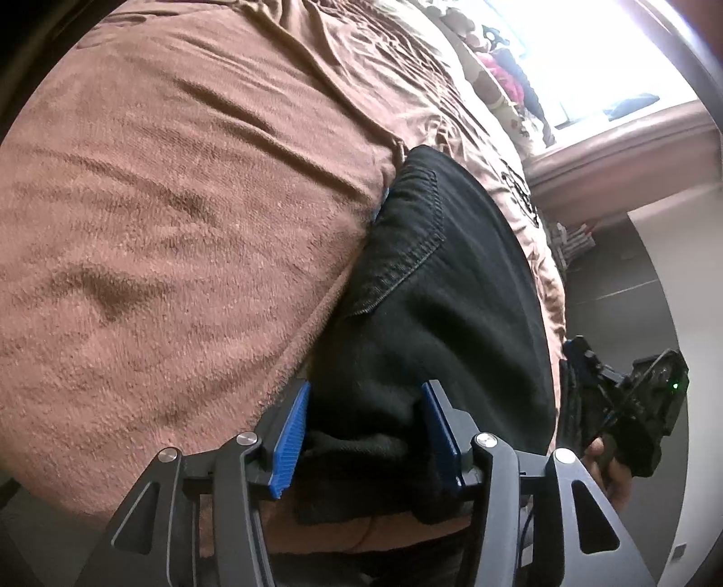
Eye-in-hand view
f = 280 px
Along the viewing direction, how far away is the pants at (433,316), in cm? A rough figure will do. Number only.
14
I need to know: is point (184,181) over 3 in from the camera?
yep
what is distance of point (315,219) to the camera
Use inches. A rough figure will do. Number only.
6
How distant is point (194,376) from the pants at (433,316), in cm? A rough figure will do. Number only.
12
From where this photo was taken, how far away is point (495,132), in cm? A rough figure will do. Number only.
84
